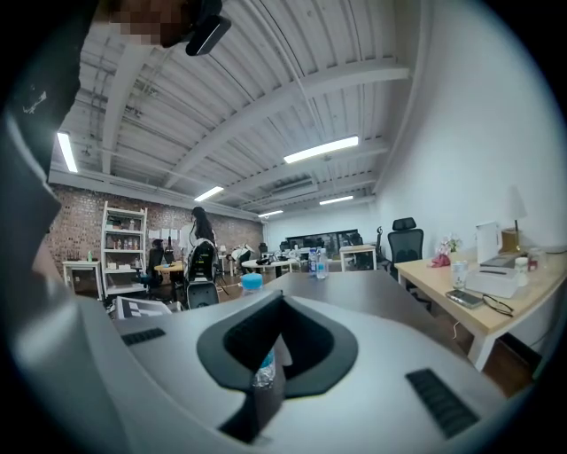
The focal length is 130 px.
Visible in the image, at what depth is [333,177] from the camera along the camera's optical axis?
4.096m

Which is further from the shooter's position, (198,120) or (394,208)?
(394,208)

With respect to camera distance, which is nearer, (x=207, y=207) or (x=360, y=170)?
(x=360, y=170)

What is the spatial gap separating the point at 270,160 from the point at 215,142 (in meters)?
1.479

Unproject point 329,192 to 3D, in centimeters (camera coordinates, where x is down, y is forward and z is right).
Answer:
(-116.1, 463.5, 164.7)

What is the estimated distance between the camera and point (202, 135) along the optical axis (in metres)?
1.967

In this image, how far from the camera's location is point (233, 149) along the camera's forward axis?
2504 millimetres

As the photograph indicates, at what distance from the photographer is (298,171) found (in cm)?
310.0

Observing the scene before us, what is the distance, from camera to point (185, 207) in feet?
12.451

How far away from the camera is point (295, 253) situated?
2446 mm

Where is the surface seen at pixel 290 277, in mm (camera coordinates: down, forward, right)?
(432, 1040, 52)

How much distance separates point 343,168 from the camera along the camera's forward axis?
364.1 centimetres

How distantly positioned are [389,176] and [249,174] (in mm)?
3853

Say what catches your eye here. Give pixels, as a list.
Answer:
- blue cap (252,282)

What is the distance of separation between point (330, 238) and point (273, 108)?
4497mm

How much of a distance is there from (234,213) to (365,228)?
16.161 ft

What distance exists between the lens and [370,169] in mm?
3724

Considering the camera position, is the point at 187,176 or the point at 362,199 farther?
the point at 362,199
